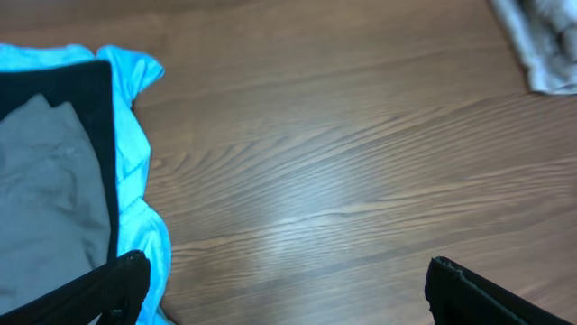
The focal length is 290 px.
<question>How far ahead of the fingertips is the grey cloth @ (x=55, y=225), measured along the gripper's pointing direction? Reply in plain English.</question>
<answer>Around 0.192 m to go.</answer>
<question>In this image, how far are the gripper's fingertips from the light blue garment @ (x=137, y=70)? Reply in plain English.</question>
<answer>It measures 0.440 m.</answer>
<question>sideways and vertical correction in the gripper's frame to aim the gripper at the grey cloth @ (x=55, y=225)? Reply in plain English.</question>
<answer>Go 0.265 m left and 0.135 m down.</answer>
